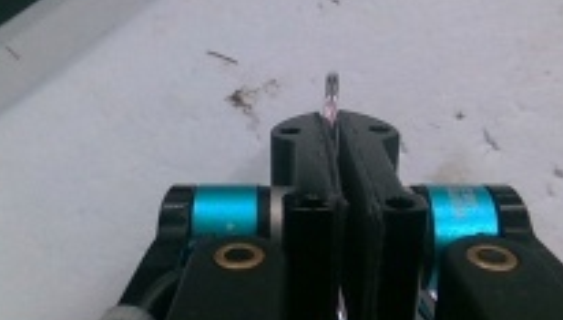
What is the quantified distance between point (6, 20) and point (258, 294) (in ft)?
0.392

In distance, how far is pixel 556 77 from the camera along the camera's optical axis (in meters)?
0.150

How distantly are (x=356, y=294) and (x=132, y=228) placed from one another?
0.057m

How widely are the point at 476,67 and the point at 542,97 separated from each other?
0.017 m

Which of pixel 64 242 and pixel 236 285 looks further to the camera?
pixel 64 242

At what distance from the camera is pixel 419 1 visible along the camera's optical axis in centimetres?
16.1

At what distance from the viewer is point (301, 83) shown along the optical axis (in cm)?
14.5

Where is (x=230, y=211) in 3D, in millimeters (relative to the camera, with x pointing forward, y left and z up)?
(84, 7, -7)

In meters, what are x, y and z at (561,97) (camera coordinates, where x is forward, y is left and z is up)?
(0.147, -0.069, 0.016)

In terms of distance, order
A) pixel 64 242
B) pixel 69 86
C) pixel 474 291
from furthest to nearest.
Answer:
pixel 69 86 → pixel 64 242 → pixel 474 291

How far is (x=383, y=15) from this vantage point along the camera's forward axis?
0.519ft

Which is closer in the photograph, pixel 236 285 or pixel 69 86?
pixel 236 285

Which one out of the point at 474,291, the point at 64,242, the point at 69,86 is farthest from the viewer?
the point at 69,86

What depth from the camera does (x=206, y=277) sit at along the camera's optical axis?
0.224 ft

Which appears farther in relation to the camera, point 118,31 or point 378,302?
point 118,31

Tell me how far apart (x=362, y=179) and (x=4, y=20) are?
0.365 ft

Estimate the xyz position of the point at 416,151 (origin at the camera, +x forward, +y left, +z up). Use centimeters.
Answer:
(13.6, -3.1, 0.2)

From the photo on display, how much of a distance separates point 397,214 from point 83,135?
0.276 feet

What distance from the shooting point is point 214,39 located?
0.495 feet

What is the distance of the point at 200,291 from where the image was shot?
0.216ft

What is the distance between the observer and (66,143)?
0.437ft

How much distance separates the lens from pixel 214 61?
0.483ft
